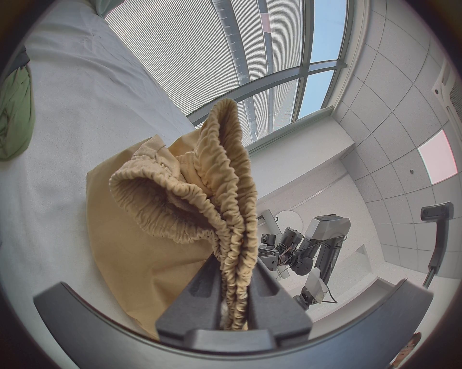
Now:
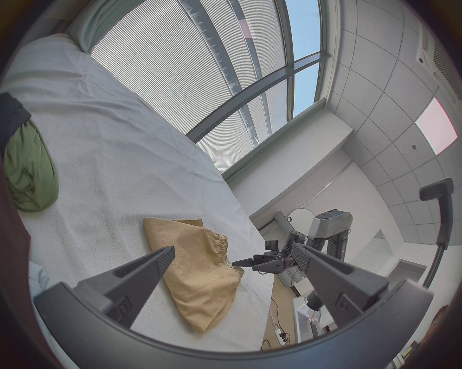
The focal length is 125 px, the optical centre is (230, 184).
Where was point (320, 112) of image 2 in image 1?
[325, 119]
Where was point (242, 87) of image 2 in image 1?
[251, 79]
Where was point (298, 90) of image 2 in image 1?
[308, 93]
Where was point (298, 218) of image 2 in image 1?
[285, 220]
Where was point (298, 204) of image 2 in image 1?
[287, 205]
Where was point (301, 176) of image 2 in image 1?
[295, 178]
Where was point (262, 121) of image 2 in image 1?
[265, 118]
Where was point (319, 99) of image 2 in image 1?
[327, 106]
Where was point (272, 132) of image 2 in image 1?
[272, 130]
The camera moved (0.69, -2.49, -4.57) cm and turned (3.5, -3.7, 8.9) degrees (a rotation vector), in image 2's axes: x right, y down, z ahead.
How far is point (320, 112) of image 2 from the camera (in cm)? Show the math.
In image 1: (325, 119)
Lens distortion: too large to triangulate
Depth by eye ≈ 201.5 cm
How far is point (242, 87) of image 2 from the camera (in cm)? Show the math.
In image 1: (251, 79)
Lens distortion: too large to triangulate
Depth by eye ≈ 125.1 cm
